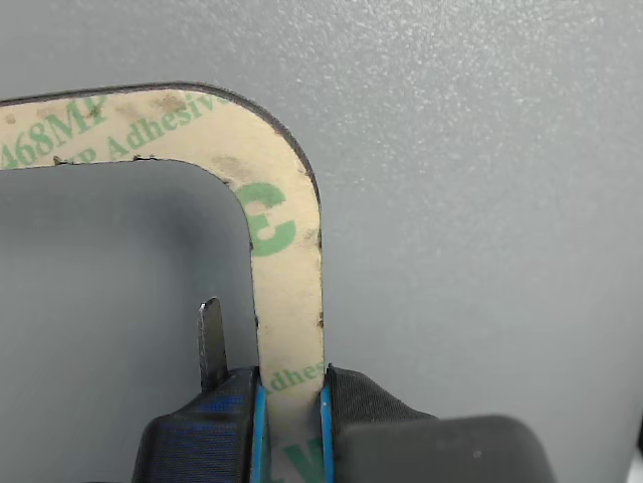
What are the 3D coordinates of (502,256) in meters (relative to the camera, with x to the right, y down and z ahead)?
(0.046, 0.000, 0.185)

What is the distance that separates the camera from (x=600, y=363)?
20.3 centimetres

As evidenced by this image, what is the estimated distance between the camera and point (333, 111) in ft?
0.538

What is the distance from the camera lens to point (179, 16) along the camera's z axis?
15.0cm

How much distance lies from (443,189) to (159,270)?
7.7 cm

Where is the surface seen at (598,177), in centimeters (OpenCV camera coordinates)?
(7.3, -2.2, 17.6)

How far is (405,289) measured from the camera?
18.7 centimetres

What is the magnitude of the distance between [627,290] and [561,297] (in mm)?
23

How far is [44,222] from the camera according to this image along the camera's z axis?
0.171 meters

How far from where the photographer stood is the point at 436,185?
0.174 metres

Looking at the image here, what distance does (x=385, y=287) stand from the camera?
18.6 centimetres

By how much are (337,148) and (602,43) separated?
0.076m

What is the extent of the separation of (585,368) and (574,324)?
0.061 ft

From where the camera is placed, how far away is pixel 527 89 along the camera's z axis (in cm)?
16.4

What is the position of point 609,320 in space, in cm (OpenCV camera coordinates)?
(8.5, 1.9, 19.6)

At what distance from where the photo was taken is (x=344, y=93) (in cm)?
16.2

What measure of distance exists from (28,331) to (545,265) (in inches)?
5.93
